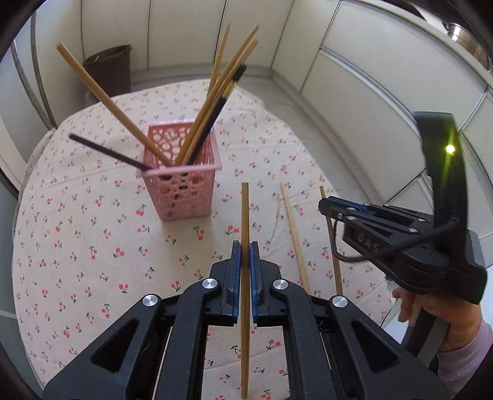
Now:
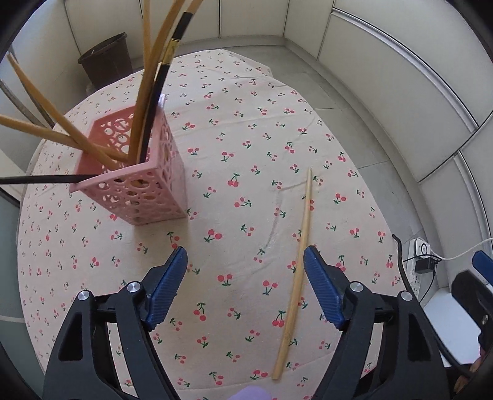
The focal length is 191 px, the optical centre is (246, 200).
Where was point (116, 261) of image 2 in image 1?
[144, 251]
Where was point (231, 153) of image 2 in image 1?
[241, 170]
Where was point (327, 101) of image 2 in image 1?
[306, 132]
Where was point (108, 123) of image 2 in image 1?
[160, 130]
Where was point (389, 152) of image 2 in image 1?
[359, 178]
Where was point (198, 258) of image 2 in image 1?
[221, 247]
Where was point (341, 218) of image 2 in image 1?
[323, 221]
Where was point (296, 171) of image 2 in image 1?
[289, 187]
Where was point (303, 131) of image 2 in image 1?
[293, 158]
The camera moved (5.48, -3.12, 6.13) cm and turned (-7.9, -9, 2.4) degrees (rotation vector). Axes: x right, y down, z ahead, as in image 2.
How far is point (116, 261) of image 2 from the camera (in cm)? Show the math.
In image 1: (144, 251)
Lens distortion: too large to triangulate
Estimated depth ≈ 17.0 cm
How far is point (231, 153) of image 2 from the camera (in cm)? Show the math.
In image 1: (241, 170)
Lens distortion: small
Without the rotation = (241, 170) rotated by (7.9, 9, -2.4) degrees = (270, 141)
Shift in x = 270 − 231 = 39 px
Pixels from centre = 270 − 246 = 24 px
Depth = (focal length × move right − pixels from centre × move ahead) ÷ shift = (191 × 5.48 − 24 × 6.13) ÷ 39 = (1046.68 − 147.12) ÷ 39 = 899.56 ÷ 39 = 23.1 cm
